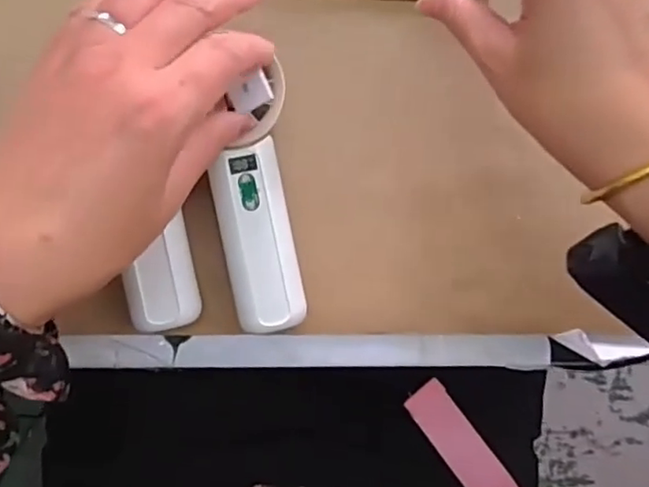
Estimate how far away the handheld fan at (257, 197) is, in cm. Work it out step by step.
Edges: (250, 76), (276, 333)
Real span ≈ 13.6 cm
Apparent span = √((276 − 250)² + (333 − 76)²) = 258 px
Focal length ≈ 600 px
Distance from the camera = focal length × real span ÷ apparent span = 600 × 13.6 ÷ 258 = 31.6 cm
